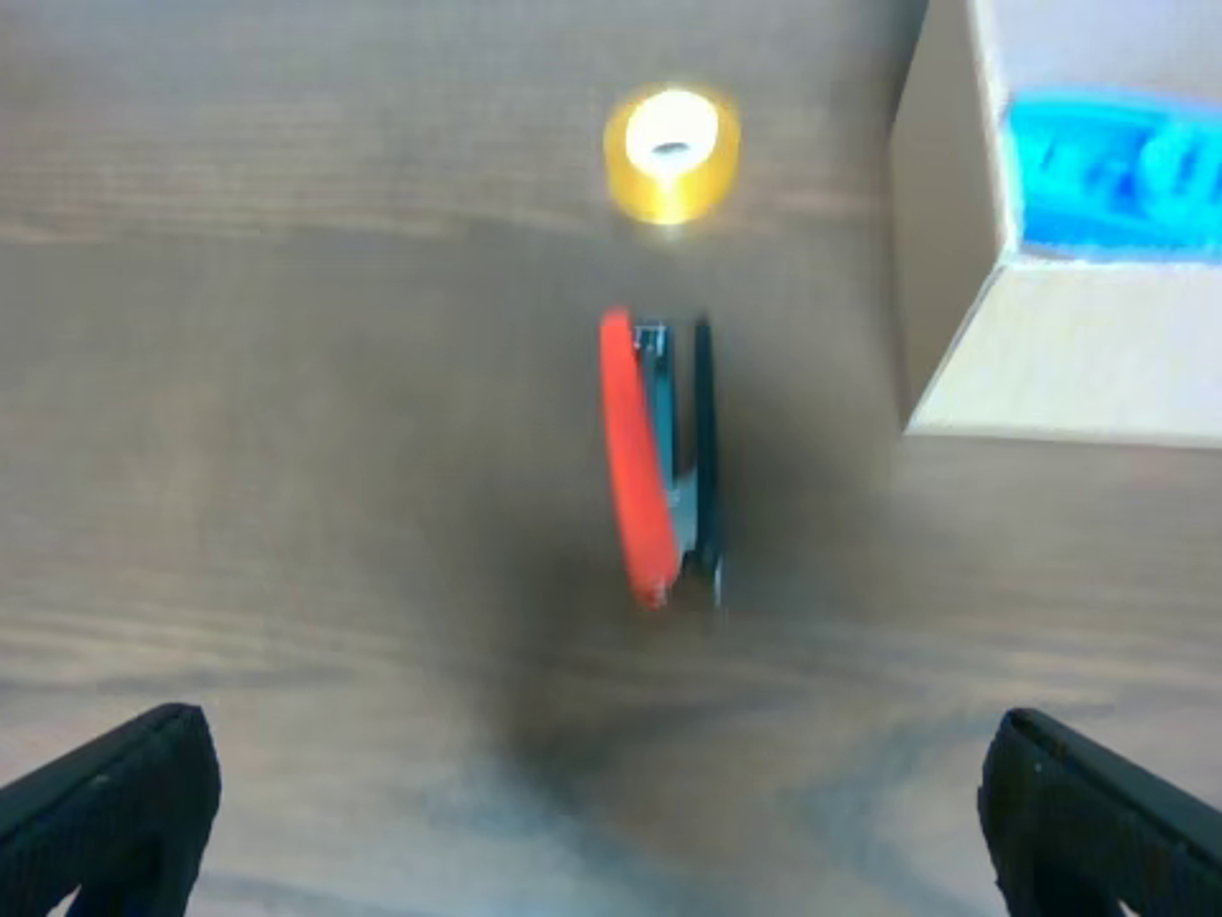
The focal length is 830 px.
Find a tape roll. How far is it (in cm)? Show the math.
Location: (673, 128)
Edge pixels: (672, 87), (672, 222)
Size in pixels = 222 - 87 = 135 px
Real size: about 5.7 cm
Distance from the camera = focal length * real size / size in pixels = 830 * 5.7 / 135 = 35.0 cm
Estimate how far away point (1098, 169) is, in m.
0.294
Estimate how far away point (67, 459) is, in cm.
31.4
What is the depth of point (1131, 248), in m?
0.277
